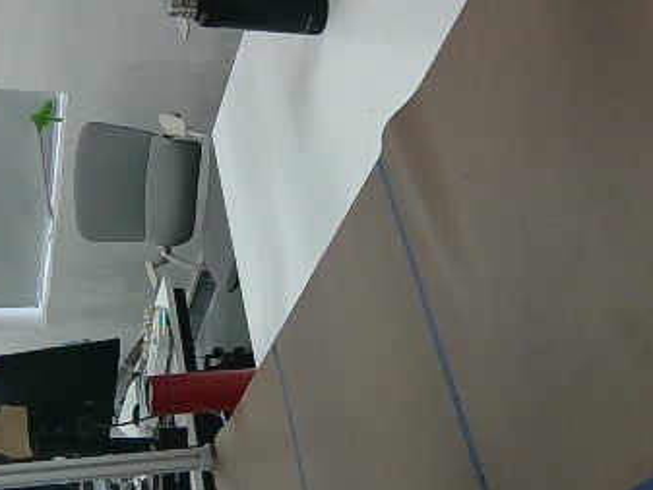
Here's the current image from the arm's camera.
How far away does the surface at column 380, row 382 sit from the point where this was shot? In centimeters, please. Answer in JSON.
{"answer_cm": 90.1}

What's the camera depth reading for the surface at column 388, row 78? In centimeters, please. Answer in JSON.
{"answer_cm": 110.6}

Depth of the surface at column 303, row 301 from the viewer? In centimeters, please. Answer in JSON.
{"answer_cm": 109.6}

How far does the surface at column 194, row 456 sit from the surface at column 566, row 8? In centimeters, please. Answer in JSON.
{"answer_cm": 105.9}

